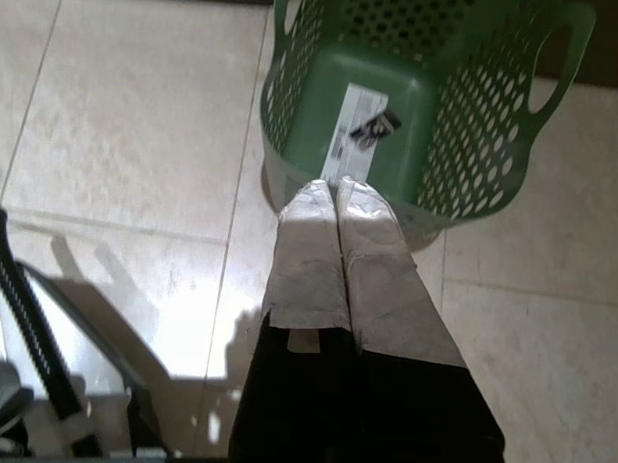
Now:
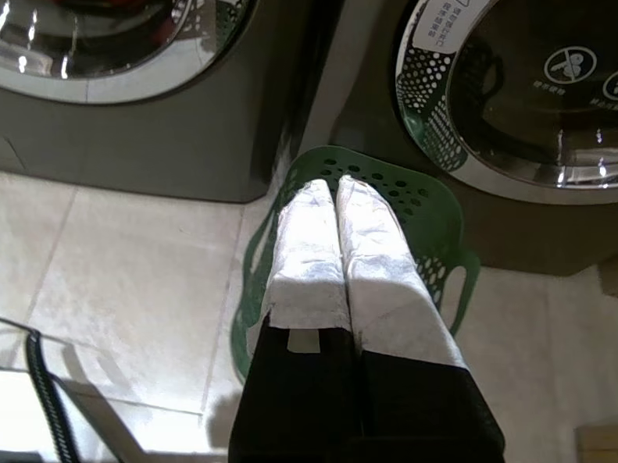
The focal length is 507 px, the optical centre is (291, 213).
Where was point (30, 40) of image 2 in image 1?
out of view
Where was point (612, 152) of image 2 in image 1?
out of view
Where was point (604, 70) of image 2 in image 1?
out of view
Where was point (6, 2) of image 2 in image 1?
out of view
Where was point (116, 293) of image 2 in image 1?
[121, 110]
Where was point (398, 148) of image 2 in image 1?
out of view
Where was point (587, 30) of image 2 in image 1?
out of view
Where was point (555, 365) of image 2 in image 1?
out of view
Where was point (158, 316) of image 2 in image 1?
[171, 136]
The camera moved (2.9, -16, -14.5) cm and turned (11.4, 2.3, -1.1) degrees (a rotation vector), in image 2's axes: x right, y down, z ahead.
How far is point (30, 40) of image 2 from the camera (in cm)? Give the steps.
Match in image 1: out of view, so can't triangulate
Estimated depth ≈ 67.4 cm
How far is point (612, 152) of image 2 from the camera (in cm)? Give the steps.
Match in image 1: out of view, so can't triangulate
Estimated depth ≈ 68.9 cm
